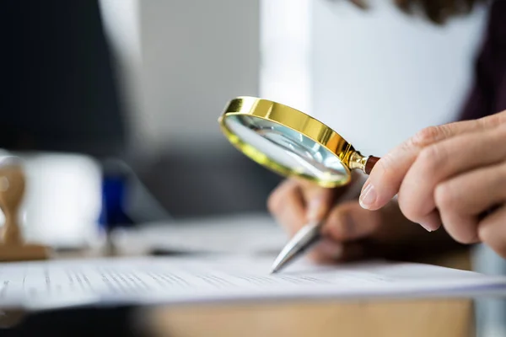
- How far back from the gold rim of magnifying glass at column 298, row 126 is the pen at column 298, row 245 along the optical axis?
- approx. 104 millimeters
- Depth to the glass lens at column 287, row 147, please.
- approx. 473 millimeters
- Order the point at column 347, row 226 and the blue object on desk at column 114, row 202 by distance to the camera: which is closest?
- the point at column 347, row 226
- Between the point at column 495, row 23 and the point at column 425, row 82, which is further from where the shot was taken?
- the point at column 425, row 82
